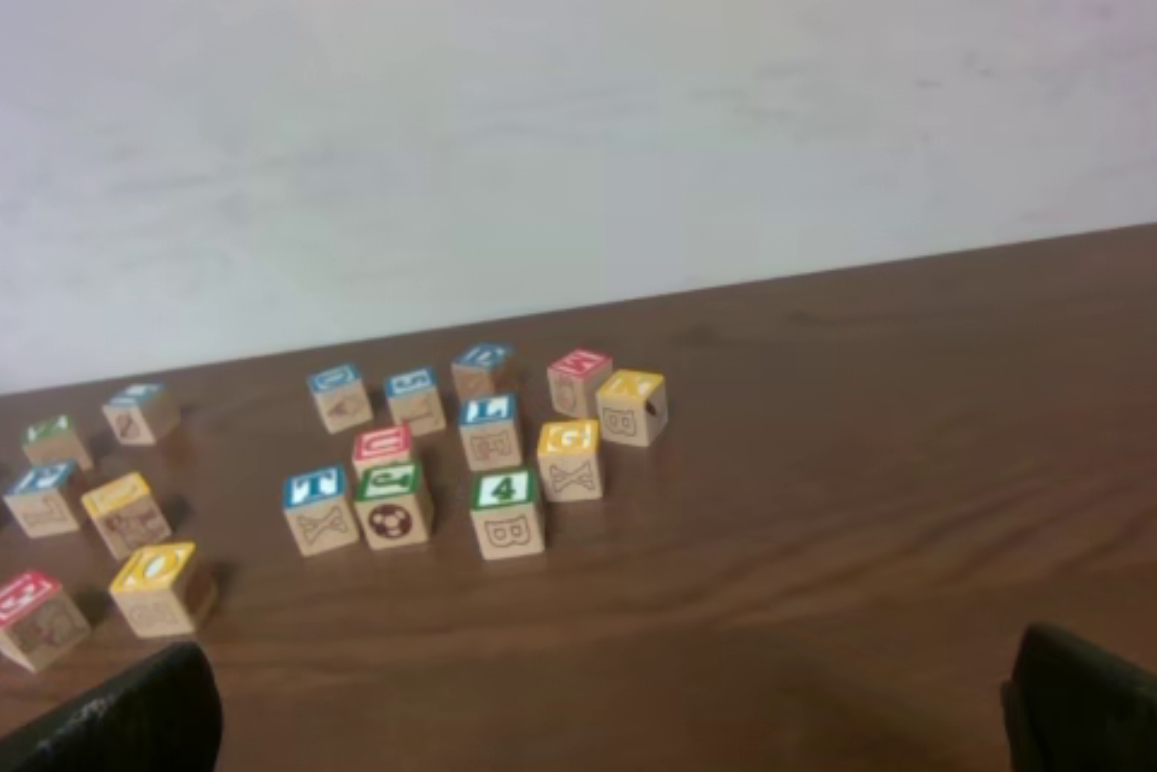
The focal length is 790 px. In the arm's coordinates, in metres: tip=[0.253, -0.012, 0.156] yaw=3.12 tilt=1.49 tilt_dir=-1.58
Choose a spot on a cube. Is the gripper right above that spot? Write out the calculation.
Cube: pixel (30, 618)
Where the gripper would land: below the image
Gap right in the image: about -0.272 m
Gap up in the image: about 0.187 m
Image right, in the arm's axes = (cos(yaw), sin(yaw)) = (cos(3.12), sin(3.12)) = (-1.000, 0.022)
Image up, in the arm's axes = (-sin(yaw), cos(yaw)) = (-0.022, -1.000)
Move = gap right * image right + gap up * image up = -0.272 * (-1.000, 0.022) + 0.187 * (-0.022, -1.000) = (0.268, -0.193) m
Target = tip + move = (0.253, -0.012) + (0.268, -0.193) = (0.521, -0.205) m
Length of the move = sqrt(0.268^2 + (-0.193)^2) = 0.330 m
Lined up (within 0.02 m)? 0.330 >= 0.02, so no
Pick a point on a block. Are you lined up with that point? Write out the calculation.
Block: pixel (119, 503)
Where the gripper would land: below the image
Gap right in the image: about -0.272 m
Gap up in the image: about 0.265 m
Image right, in the arm's axes = (cos(yaw), sin(yaw)) = (cos(3.12), sin(3.12)) = (-1.000, 0.022)
Image up, in the arm's axes = (-sin(yaw), cos(yaw)) = (-0.022, -1.000)
Move = gap right * image right + gap up * image up = -0.272 * (-1.000, 0.022) + 0.265 * (-0.022, -1.000) = (0.266, -0.271) m
Target = tip + move = (0.253, -0.012) + (0.266, -0.271) = (0.519, -0.283) m
Length of the move = sqrt(0.266^2 + (-0.271)^2) = 0.380 m
Lined up (within 0.02 m)? 0.380 >= 0.02, so no
